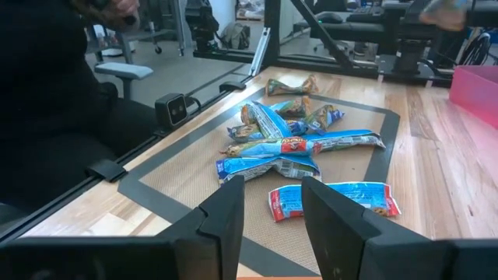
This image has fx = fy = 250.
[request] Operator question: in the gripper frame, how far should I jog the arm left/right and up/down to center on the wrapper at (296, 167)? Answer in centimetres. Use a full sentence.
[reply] The in-plane displacement from the gripper axis to the wrapper at (296, 167) amounts to 4.6cm right and 8.2cm down.
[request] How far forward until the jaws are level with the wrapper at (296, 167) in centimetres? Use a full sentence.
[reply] The remaining forward travel before the fingers are even with the wrapper at (296, 167) is 17.9cm.
